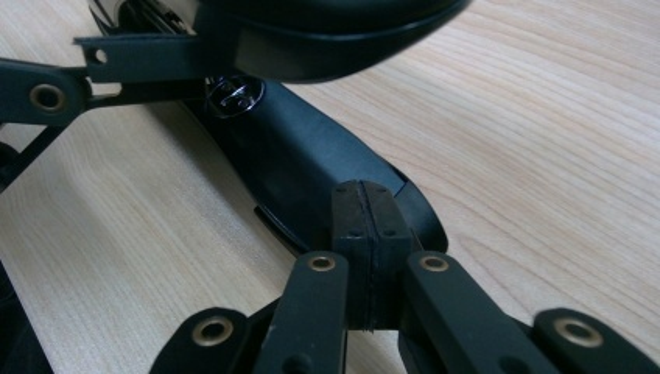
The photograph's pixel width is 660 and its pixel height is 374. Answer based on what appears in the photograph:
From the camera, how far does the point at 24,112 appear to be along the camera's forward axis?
63 mm

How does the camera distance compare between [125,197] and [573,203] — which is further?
[125,197]

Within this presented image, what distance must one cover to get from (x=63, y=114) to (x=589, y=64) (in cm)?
20.5

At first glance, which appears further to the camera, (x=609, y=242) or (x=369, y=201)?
(x=609, y=242)

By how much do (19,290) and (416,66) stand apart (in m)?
0.198

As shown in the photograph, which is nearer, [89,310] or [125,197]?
[89,310]

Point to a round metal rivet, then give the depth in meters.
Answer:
[234, 95], 0.148 meters

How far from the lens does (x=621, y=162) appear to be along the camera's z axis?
13.4 cm

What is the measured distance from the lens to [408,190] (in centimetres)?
12.0

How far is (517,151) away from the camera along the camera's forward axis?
0.141 metres

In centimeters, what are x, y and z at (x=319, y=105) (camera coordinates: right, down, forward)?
(-0.4, -4.0, 16.4)

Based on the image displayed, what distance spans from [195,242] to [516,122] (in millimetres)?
146

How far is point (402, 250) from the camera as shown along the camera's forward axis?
0.197 ft

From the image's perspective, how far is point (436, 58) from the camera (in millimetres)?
172

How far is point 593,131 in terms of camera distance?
0.466 ft

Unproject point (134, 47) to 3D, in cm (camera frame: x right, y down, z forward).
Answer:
(-3.6, -2.6, 6.3)

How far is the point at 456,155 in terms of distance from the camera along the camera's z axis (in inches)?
5.62

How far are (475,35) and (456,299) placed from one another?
17.3cm
